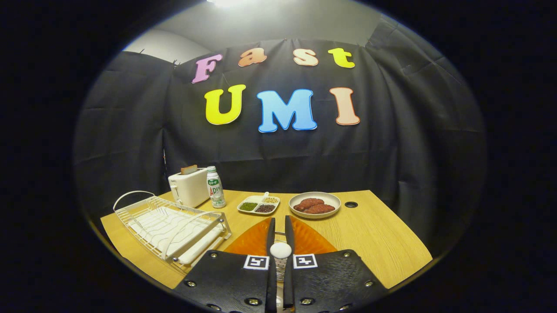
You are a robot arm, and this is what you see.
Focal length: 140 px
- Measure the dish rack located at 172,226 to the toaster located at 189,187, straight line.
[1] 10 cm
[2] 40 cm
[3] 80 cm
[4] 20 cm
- 4
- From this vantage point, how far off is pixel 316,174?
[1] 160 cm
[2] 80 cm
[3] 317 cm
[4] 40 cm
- 2
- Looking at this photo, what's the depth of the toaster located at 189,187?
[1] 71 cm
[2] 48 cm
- 2
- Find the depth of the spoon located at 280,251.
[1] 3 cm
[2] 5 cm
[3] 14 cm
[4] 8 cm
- 4
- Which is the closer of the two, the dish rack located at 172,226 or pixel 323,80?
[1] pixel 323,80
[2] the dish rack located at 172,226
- 2
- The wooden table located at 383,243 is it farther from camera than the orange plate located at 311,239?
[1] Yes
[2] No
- 1
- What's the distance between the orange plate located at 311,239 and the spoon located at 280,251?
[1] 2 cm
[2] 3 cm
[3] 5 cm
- 2
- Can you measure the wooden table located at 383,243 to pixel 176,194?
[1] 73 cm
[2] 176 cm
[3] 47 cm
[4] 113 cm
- 1
